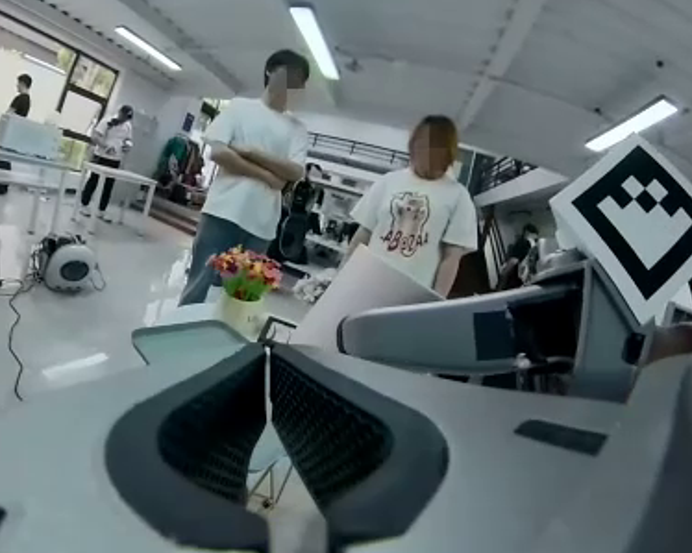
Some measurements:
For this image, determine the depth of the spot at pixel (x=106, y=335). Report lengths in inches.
47.0 in
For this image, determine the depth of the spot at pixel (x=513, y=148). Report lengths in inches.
155.2 in
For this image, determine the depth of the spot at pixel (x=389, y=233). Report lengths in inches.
51.7 in
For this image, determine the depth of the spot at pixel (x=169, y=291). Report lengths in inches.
80.1 in
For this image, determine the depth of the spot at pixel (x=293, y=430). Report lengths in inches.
3.9 in
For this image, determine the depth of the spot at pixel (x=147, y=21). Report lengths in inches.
71.9 in
